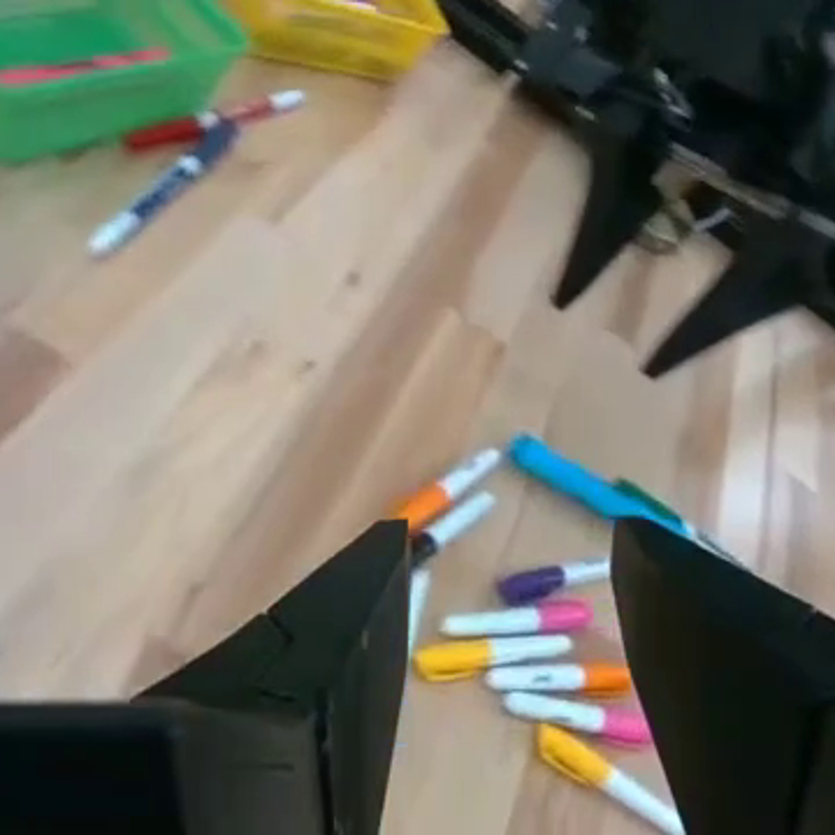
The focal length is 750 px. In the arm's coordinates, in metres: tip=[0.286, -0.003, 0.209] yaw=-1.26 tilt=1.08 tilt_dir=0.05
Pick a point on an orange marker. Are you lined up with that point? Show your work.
Orange marker: pixel (432, 499)
Spot straight below the gripper: (208, 822)
Offset right in the image ≈ 0.077 m
Offset up in the image ≈ 0.149 m
Image right, in the arm's axes = (cos(yaw), sin(yaw)) = (cos(-1.26), sin(-1.26)) = (0.306, -0.952)
Image up, in the arm's axes = (-sin(yaw), cos(yaw)) = (0.952, 0.306)
Move = offset right × image right + offset up × image up = 0.077 × (0.306, -0.952) + 0.149 × (0.952, 0.306) = (0.165, -0.028) m
Target = tip + move = (0.286, -0.003) + (0.165, -0.028) = (0.451, -0.031) m
Distance to move = √(0.165² + (-0.028)²) = 0.167 m
Lined up (within 0.02 m)? 0.167 ≥ 0.02, so no
